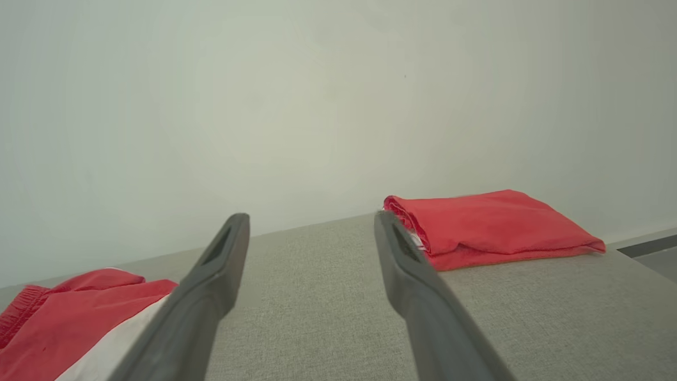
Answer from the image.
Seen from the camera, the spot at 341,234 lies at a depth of 44.9 cm.
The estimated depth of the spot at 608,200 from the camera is 71.9 cm.
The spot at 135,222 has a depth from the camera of 63.0 cm.
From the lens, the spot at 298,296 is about 31.9 cm away.
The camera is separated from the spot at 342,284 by 33.0 cm.
